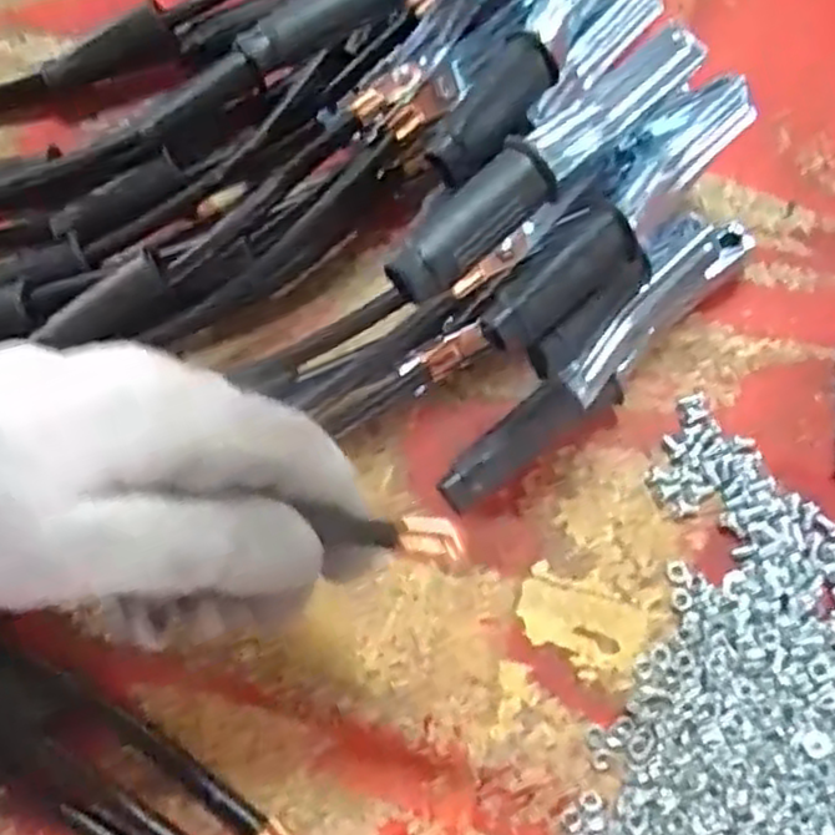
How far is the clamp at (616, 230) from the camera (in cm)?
31.8
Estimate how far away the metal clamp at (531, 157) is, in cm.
29.9
